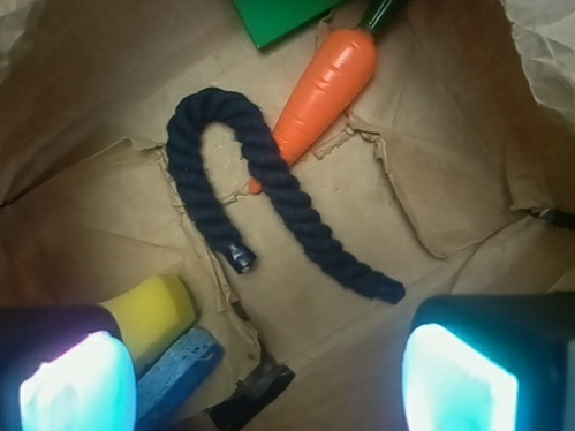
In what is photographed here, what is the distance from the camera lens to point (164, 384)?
0.18 meters

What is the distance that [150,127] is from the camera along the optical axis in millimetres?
200

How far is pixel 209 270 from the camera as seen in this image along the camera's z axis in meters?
0.20

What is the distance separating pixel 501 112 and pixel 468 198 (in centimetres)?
4.7

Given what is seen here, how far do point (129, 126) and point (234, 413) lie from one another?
0.17 m

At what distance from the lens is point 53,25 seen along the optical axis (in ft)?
0.42

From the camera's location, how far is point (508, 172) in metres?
0.20

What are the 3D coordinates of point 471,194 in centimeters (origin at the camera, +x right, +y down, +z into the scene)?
(9.9, -1.1, 20.8)

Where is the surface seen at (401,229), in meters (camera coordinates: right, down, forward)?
(0.062, 0.008, 0.211)

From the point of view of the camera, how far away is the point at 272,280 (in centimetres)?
20.8

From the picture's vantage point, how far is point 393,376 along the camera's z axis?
8.36 inches

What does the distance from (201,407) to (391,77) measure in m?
0.21

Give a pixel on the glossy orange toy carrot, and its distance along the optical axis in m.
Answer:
(327, 95), 0.185 m

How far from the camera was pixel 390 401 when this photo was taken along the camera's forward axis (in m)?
0.21

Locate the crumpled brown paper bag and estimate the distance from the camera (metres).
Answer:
[458, 194], 0.208 metres

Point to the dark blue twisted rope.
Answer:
(271,176)

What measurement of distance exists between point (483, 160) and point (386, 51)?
78 mm
